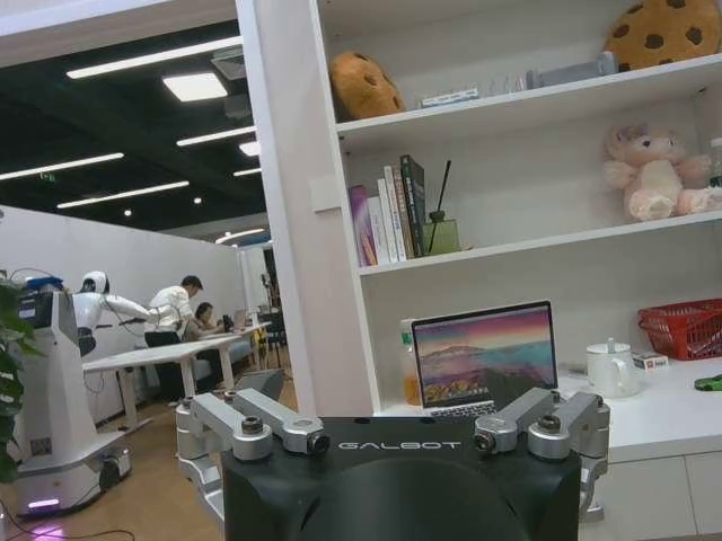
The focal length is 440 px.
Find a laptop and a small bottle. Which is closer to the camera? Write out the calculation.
Laptop: pixel (482, 357), depth: about 95.0 cm
Small bottle: pixel (715, 183), depth: about 108.7 cm
Comparison: 95.0 < 108.7
Closer to the camera: laptop
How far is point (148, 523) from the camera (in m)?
2.277
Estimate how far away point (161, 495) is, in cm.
259.5
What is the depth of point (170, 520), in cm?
228.1
